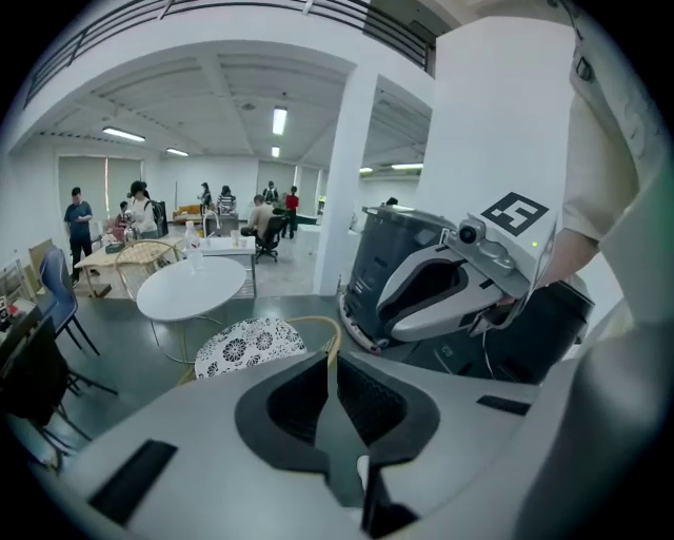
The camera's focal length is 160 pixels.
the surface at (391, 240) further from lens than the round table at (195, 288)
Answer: yes
